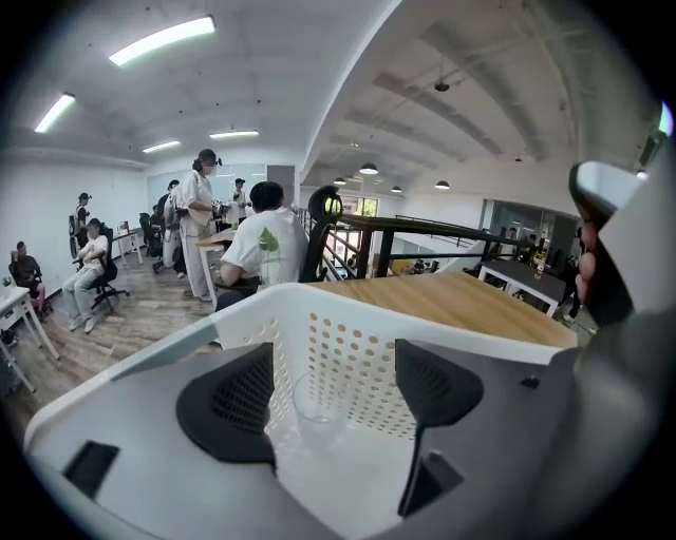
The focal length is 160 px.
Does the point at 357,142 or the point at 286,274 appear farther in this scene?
the point at 357,142

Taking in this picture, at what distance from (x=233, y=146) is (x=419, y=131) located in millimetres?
5623

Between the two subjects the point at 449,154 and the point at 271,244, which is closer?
the point at 271,244

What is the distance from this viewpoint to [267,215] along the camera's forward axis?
2.482 ft

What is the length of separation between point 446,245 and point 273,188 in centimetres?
765.9

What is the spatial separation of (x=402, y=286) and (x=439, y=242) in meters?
7.50

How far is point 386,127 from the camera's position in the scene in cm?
369.6

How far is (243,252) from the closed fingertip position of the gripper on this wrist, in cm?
70.3

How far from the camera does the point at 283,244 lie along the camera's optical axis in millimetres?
777

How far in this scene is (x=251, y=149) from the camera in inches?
153.13

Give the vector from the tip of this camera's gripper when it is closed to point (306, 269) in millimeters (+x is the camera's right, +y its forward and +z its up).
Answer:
(-161, 719, 38)

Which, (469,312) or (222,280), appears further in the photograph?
(222,280)

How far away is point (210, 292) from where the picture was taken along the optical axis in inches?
54.13

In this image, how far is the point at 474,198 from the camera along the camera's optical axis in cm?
475.6

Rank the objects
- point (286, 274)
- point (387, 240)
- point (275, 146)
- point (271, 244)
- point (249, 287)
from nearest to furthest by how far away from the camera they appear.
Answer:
1. point (271, 244)
2. point (249, 287)
3. point (286, 274)
4. point (387, 240)
5. point (275, 146)

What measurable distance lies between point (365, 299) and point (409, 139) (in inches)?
240.48

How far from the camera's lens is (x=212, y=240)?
4.206 ft

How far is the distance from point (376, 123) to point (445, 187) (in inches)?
126.28

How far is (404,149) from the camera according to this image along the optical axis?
492.1cm

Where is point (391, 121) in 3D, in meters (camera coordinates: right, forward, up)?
(1.537, 3.390, 4.032)

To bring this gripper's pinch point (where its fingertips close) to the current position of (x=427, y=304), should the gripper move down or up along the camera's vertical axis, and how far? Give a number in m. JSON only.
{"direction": "down", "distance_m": 0.095}

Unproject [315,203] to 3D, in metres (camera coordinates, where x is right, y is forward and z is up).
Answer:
(-0.091, 0.671, 0.280)

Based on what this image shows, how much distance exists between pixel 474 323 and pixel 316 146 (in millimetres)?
3233

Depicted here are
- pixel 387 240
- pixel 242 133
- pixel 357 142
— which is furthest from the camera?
pixel 357 142

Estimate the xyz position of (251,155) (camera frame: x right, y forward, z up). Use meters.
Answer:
(-2.574, 3.984, 3.417)

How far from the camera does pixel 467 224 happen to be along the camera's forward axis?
5229 mm

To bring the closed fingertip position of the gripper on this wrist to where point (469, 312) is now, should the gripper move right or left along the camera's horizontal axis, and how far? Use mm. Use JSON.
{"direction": "right", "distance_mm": 510}
